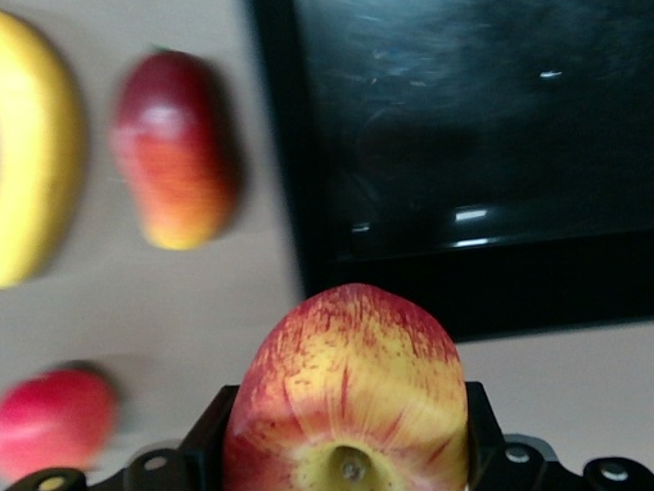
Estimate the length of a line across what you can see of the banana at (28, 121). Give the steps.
Real size ≈ 16.4 cm
Opposite edges: (28, 26), (28, 278)
Size in the image = 278 - 26 = 252 px
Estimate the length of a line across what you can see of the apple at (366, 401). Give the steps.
Real size ≈ 6.3 cm
Opposite edges: (235, 401), (465, 401)
Size in the image = 465 - 235 = 230 px
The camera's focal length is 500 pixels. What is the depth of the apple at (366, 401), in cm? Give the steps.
Depth = focal length · real size / size in the image = 500 · 6.3 / 230 = 13.7 cm
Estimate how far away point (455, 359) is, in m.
0.151
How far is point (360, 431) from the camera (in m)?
0.126
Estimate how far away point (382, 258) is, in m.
0.349
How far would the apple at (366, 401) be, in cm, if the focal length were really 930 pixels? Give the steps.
Depth = focal length · real size / size in the image = 930 · 6.3 / 230 = 25.5 cm
